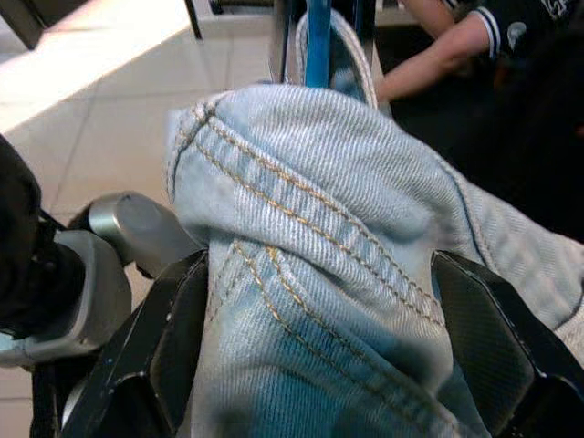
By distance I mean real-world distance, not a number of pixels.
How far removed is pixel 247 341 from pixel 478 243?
8.0 cm

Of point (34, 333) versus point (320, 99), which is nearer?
point (320, 99)

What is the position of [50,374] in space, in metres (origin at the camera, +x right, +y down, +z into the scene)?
(-0.225, 0.150, 0.340)

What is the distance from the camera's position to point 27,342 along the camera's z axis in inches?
11.97

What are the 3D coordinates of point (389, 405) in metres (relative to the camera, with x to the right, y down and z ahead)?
(0.025, 0.050, 0.095)

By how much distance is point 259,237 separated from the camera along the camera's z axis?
0.09 m

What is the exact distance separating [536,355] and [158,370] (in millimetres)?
71

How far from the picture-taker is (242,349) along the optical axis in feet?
0.27

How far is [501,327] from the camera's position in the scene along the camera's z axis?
3.03 inches

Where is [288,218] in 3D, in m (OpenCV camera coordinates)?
(-0.001, 0.001, 0.085)

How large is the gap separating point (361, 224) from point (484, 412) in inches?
1.98

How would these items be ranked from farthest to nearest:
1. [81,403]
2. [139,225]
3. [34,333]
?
[139,225] > [34,333] > [81,403]

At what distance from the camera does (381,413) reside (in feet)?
0.31

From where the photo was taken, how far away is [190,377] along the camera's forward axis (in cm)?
7.9

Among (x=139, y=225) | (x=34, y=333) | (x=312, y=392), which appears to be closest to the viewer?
(x=312, y=392)

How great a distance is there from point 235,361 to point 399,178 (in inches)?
2.47

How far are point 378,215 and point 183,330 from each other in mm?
55

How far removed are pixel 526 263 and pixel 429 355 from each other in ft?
0.22

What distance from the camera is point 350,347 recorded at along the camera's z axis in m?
0.08

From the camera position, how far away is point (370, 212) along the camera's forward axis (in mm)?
93

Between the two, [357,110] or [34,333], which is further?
[34,333]

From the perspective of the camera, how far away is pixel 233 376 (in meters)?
0.08

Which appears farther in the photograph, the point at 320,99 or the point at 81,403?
the point at 320,99
